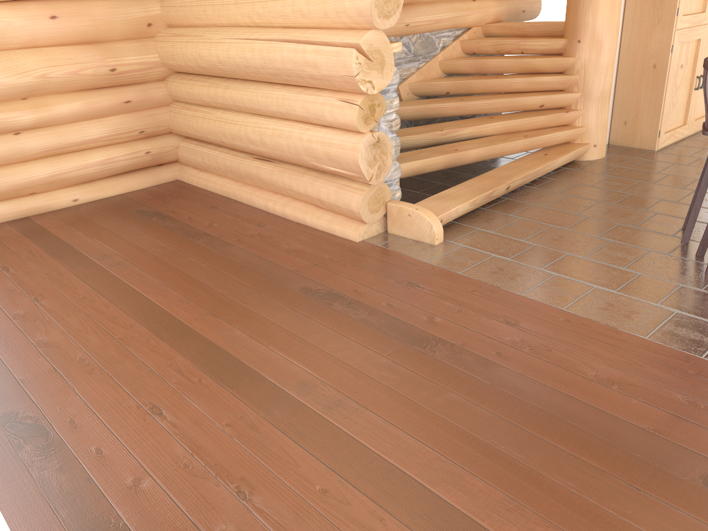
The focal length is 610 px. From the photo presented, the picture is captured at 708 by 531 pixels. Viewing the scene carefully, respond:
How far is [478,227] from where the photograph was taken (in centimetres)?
522

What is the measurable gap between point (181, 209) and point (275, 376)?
3245mm

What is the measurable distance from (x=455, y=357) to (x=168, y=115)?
4.88 m

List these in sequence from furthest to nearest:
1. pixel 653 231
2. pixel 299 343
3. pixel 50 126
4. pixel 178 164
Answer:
pixel 178 164 > pixel 50 126 > pixel 653 231 > pixel 299 343

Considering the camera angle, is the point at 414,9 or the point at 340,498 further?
the point at 414,9

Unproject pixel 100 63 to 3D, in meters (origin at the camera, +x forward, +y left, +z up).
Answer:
(6.14, 2.54, 2.02)

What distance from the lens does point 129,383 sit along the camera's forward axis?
335 centimetres

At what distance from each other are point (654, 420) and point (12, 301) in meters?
4.14

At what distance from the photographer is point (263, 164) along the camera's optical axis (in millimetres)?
5909

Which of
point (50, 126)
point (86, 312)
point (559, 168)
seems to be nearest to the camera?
point (86, 312)

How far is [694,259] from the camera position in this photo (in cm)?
441

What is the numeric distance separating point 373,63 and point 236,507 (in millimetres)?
3300

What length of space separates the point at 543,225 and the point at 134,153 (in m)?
4.35

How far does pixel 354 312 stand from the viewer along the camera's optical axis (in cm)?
396

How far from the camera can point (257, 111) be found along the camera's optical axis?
565 cm

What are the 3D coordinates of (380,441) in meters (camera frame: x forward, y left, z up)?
(2.81, -0.12, -0.81)

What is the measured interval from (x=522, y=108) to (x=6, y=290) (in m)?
5.27

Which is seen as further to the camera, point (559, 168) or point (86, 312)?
point (559, 168)

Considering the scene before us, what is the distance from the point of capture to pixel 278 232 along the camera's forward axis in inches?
211

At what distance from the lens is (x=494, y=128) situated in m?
6.39

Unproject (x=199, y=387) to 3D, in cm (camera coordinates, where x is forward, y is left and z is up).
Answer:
(328, 83, -65)

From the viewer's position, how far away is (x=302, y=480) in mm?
2615
